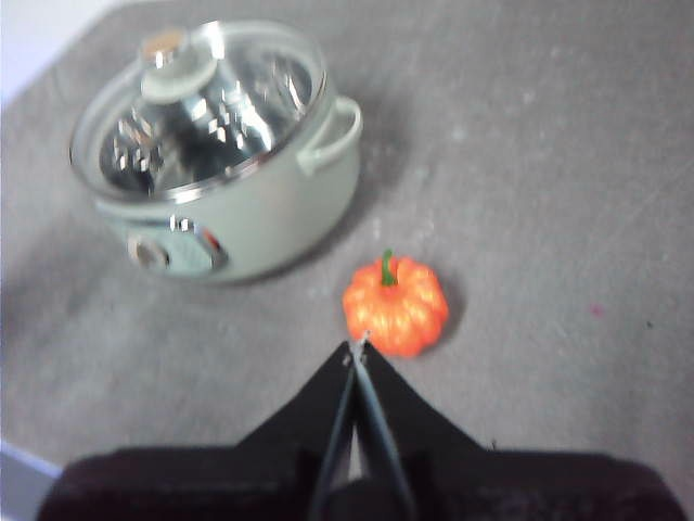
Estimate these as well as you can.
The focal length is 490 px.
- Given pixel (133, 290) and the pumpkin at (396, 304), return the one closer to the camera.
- The pumpkin at (396, 304)
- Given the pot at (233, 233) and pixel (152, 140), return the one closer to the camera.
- The pot at (233, 233)
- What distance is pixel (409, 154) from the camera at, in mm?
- 529 millimetres
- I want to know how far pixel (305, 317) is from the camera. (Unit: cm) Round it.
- 44 centimetres
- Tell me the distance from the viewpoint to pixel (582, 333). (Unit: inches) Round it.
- 15 inches
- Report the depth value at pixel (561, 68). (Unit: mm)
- 546 millimetres
